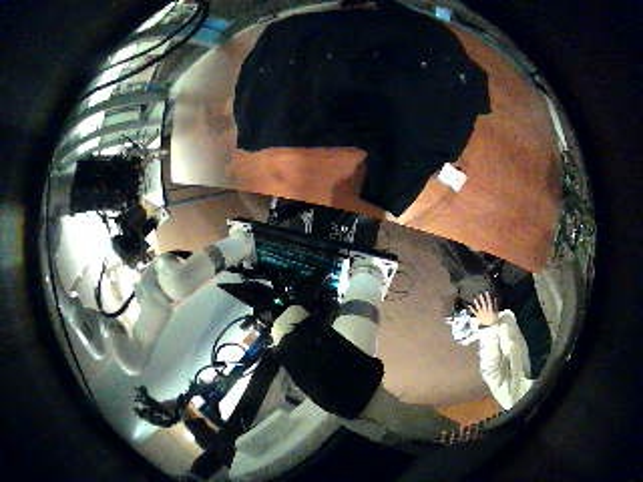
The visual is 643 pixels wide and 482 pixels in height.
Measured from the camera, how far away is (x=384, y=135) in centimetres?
22.3

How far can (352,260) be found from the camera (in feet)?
1.308

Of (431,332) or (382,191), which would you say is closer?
(382,191)

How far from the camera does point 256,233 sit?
508 mm

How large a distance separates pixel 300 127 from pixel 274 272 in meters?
0.466

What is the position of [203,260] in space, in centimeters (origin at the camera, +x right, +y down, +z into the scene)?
(-32.9, 6.8, 37.9)

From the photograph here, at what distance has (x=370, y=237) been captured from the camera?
29.03 inches

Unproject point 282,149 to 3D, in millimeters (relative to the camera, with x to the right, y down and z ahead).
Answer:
(-78, -200, 314)

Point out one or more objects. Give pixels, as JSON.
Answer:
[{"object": "wooden table", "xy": [513, 171]}, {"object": "small light tag", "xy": [453, 177]}]

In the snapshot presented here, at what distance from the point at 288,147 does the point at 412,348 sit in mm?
2095

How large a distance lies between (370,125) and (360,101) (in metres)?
0.050

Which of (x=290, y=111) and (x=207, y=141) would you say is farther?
(x=207, y=141)

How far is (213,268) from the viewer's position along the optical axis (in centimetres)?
40.0

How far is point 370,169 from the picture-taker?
257 millimetres

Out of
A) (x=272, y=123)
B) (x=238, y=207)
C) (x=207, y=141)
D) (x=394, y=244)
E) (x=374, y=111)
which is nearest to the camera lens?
(x=374, y=111)

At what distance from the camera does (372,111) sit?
21.1cm

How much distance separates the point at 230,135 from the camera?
349mm

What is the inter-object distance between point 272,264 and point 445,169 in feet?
1.822
